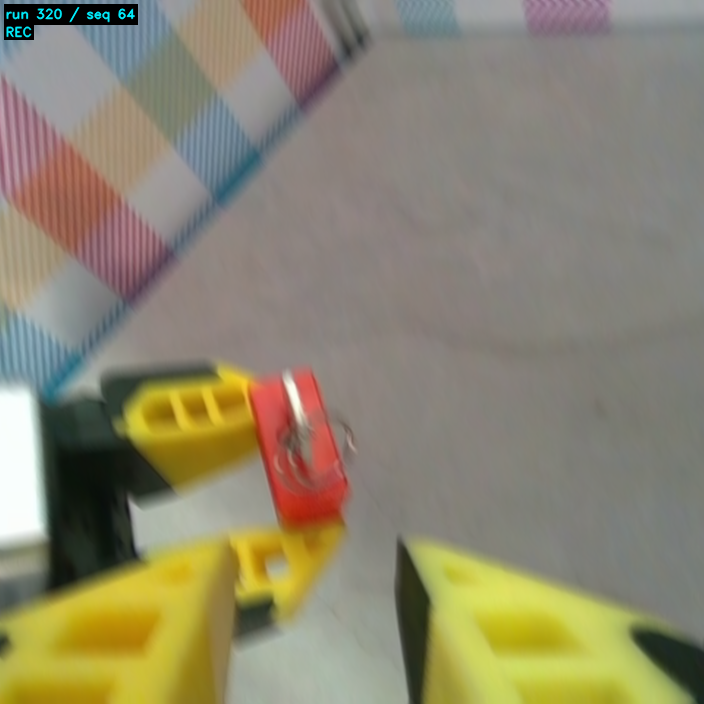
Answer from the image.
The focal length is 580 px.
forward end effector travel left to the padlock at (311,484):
57 mm.
